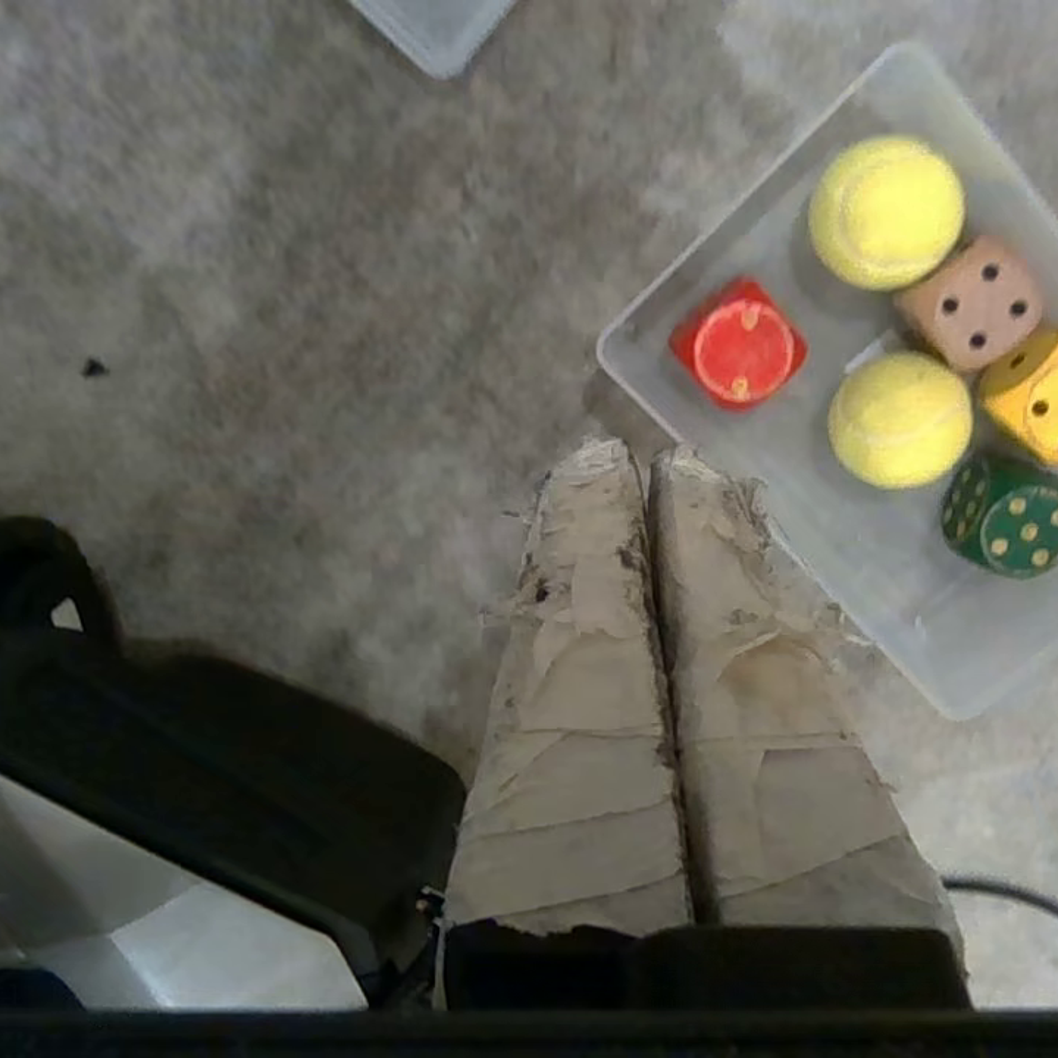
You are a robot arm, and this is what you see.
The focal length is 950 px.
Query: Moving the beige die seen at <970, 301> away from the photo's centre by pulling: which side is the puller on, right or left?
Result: Right
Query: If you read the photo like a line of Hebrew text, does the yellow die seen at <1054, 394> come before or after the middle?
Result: Before
